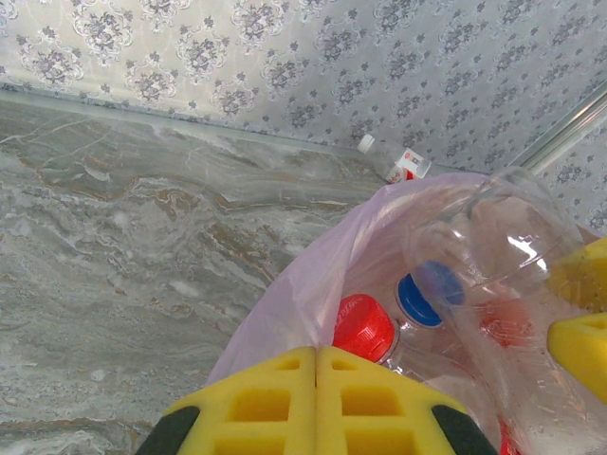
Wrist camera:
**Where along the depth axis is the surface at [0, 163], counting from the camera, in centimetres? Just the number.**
40.5

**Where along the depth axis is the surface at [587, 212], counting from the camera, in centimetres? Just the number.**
72.8

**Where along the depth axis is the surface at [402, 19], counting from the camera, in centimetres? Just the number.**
50.7

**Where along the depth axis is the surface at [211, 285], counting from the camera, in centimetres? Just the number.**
42.4

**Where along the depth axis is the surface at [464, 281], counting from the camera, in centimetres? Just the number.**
15.0

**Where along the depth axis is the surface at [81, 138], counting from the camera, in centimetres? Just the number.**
46.4

